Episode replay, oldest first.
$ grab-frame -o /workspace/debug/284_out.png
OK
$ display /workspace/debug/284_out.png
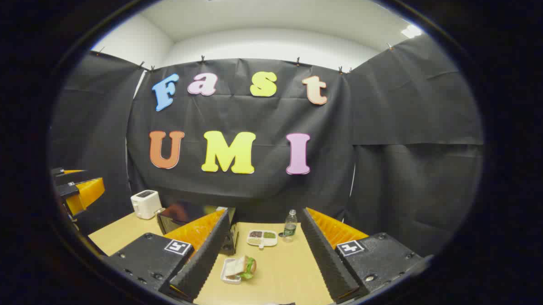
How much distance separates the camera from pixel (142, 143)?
795 mm
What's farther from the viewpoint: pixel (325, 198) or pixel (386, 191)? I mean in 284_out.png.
Pixel (325, 198)
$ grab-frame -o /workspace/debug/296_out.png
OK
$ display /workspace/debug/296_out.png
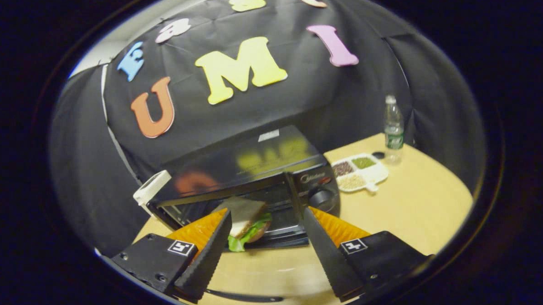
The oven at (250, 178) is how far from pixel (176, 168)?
642 mm
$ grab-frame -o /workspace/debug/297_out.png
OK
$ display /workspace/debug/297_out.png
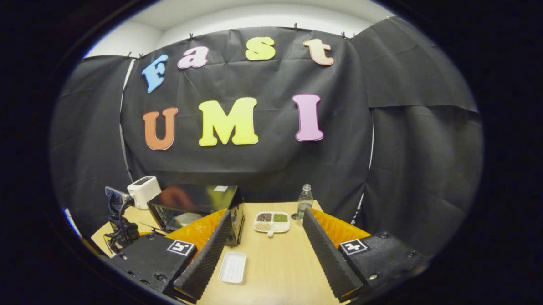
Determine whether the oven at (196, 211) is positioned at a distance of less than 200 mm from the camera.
Nope
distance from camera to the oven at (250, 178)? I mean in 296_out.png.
176 mm
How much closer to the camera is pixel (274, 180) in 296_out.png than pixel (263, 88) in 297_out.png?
582 mm
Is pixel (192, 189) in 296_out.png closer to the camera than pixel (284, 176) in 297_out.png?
Yep
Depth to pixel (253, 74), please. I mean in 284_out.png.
939 mm
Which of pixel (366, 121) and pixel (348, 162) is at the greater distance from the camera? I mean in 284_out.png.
Pixel (348, 162)
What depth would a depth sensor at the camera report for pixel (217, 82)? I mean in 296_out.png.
513 mm
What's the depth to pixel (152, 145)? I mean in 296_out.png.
583 mm
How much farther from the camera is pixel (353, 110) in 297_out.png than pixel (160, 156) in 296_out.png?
158 mm
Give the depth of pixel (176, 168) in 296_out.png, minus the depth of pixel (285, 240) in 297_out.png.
157 mm
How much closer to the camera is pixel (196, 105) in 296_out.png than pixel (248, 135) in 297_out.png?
250 mm
